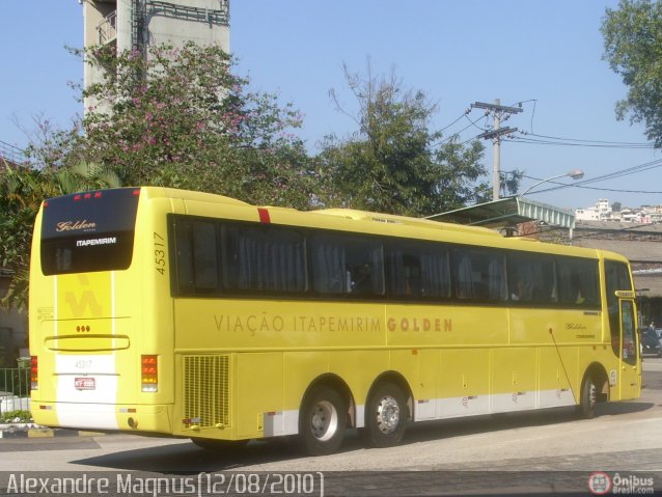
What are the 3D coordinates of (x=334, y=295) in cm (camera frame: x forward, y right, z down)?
(1313, 5, 65)

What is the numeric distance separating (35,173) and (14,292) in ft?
8.28

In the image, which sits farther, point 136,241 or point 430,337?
point 430,337

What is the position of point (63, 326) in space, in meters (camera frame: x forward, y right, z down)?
(11.62, -3.31, 0.96)

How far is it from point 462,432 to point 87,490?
26.6 ft

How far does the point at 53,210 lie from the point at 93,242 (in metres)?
1.04

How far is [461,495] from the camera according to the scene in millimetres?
9251

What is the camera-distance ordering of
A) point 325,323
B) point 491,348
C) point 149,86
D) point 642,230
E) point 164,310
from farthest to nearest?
point 642,230, point 149,86, point 491,348, point 325,323, point 164,310

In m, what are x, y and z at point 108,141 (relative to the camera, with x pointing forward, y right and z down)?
(25.84, -6.13, -2.94)

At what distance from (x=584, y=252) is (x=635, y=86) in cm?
837

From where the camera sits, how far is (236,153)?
24.5 meters

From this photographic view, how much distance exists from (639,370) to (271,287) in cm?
1065

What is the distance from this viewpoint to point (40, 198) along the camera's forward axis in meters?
19.5

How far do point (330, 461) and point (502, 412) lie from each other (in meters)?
4.92

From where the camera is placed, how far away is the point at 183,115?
25.9m

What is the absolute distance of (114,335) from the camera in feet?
36.2

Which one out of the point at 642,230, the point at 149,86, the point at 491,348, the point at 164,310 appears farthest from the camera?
the point at 642,230

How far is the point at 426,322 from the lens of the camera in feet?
48.1

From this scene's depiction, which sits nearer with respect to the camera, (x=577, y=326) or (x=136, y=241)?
(x=136, y=241)

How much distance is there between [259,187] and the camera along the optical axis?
24.3 metres

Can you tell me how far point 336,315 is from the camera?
13.1 metres

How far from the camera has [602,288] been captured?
1891 cm

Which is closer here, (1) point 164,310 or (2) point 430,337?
(1) point 164,310
